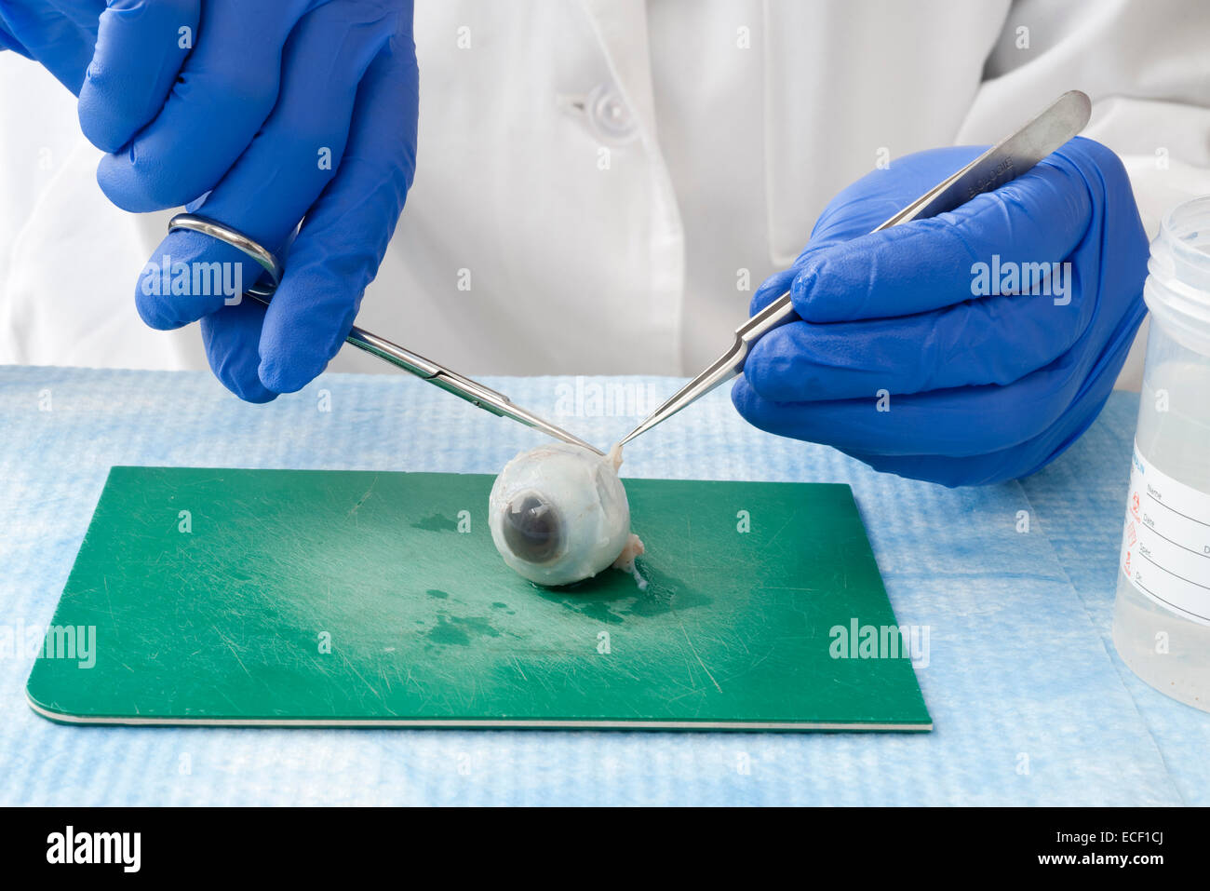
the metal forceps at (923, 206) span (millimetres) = 124
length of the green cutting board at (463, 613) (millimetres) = 172
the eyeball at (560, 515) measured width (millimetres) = 30
